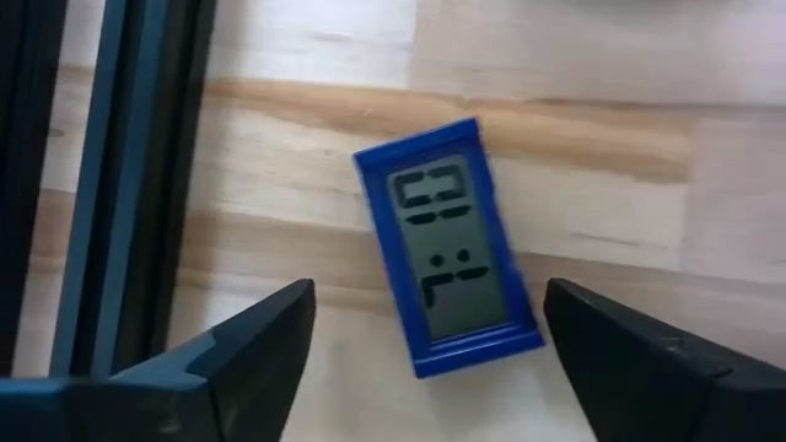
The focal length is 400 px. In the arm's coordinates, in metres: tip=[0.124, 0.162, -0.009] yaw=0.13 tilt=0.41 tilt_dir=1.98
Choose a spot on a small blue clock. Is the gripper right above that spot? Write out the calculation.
Small blue clock: pixel (448, 263)
Spot straight below the gripper: (433, 293)
Gap right in the image: about 0.004 m
Gap up in the image: about 0.009 m
Image right, in the arm's axes = (cos(yaw), sin(yaw)) = (cos(0.13), sin(0.13)) = (0.992, 0.130)
Image up, in the arm's axes = (-sin(yaw), cos(yaw)) = (-0.130, 0.992)
Move = gap right * image right + gap up * image up = 0.004 * (0.992, 0.130) + 0.009 * (-0.130, 0.992) = (0.003, 0.009) m
Goal = tip + move = (0.124, 0.162) + (0.003, 0.009) = (0.127, 0.171) m
Length of the move = sqrt(0.003^2 + 0.009^2) = 0.009 m
Lined up (within 0.02 m)? 0.009 < 0.02, so yes
